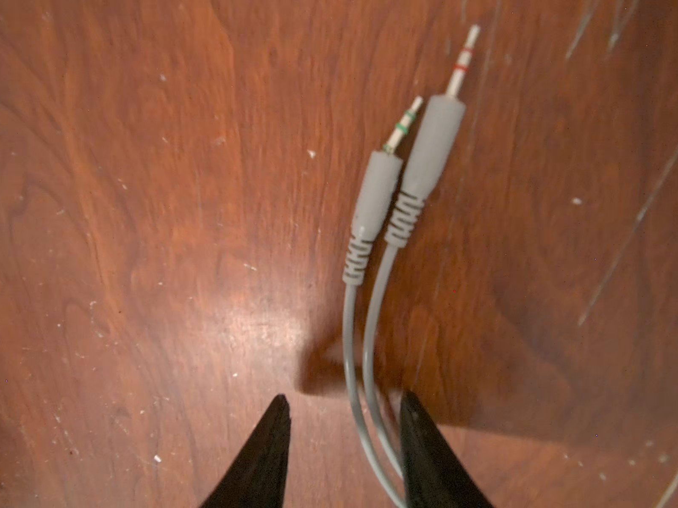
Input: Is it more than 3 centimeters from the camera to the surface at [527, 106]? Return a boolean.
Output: True
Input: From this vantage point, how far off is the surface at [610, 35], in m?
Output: Depth: 0.059 meters.
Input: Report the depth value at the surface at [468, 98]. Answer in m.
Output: 0.068 meters or so.
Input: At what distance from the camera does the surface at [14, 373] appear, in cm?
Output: About 14.5 centimeters from the camera.
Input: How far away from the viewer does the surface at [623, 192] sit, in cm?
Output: 6.6 centimeters.
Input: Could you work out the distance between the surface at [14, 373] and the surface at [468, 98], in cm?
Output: ~22.5 centimeters
